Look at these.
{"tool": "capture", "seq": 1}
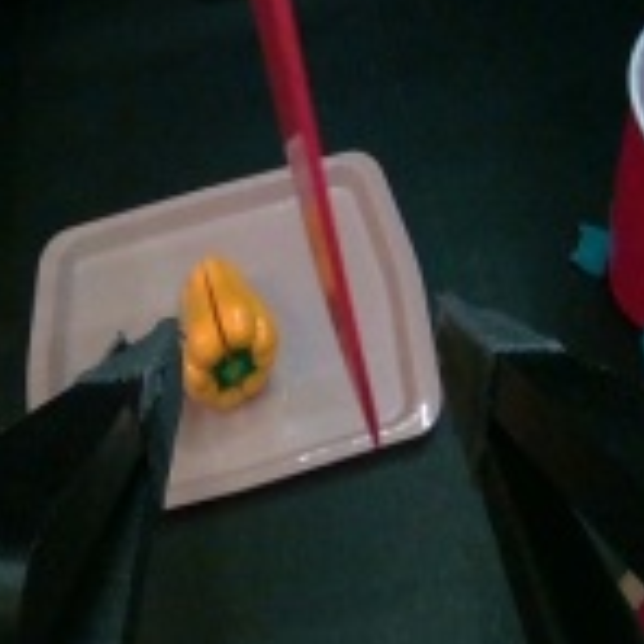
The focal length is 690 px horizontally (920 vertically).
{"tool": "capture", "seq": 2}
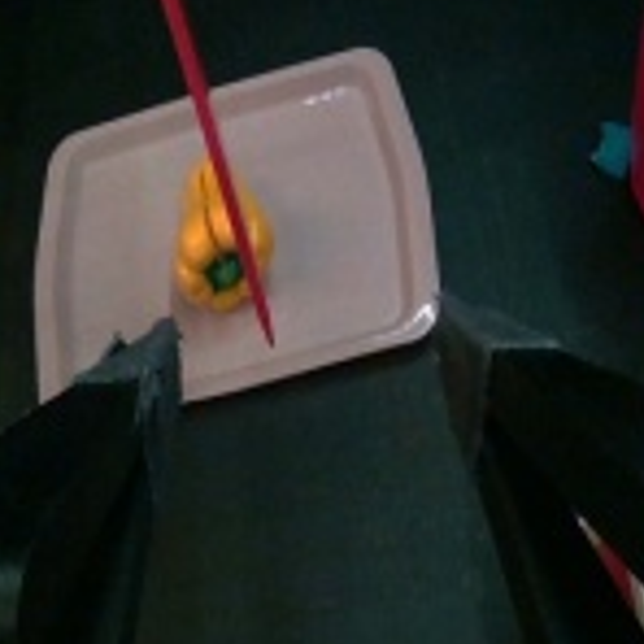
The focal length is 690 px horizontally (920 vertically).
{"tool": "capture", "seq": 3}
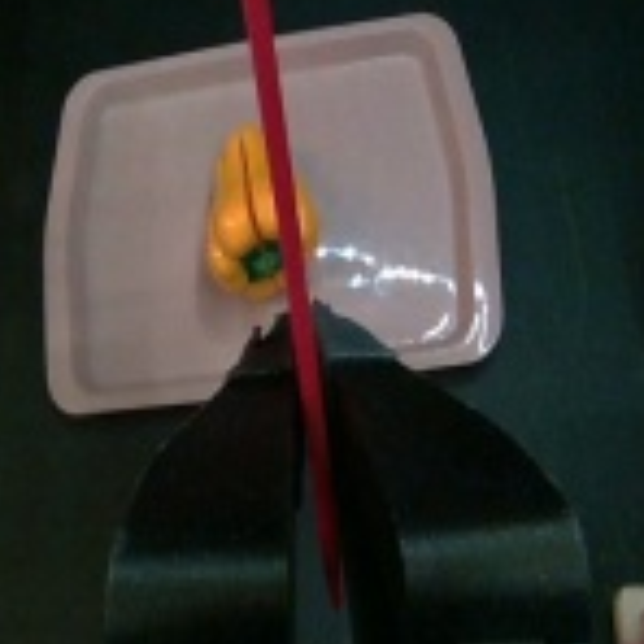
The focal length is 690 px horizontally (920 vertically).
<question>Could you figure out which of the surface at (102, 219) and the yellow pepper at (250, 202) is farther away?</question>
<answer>The surface at (102, 219).</answer>
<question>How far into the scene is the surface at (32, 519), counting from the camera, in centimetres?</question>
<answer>31.5 cm.</answer>
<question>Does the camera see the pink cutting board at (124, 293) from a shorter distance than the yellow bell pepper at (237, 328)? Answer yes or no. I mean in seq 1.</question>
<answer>No.</answer>
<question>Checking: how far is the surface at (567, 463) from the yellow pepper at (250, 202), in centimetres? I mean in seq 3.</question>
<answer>16.5 cm.</answer>
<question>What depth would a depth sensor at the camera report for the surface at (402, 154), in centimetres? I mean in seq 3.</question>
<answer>35.9 cm.</answer>
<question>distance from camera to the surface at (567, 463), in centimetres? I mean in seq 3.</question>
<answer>31.0 cm.</answer>
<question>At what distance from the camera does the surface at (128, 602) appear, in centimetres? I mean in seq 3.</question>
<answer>7.1 cm.</answer>
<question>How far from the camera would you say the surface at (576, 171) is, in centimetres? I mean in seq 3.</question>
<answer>35.1 cm.</answer>
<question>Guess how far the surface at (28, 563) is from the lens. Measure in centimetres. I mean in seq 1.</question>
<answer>7.2 cm.</answer>
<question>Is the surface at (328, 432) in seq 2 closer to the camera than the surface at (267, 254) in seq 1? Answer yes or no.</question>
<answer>Yes.</answer>
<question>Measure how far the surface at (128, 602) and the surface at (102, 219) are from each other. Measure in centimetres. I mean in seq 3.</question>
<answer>30.9 cm.</answer>
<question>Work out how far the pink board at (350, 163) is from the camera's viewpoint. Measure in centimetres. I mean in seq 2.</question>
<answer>40.2 cm.</answer>
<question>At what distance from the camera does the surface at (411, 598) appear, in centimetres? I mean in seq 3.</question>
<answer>7.4 cm.</answer>
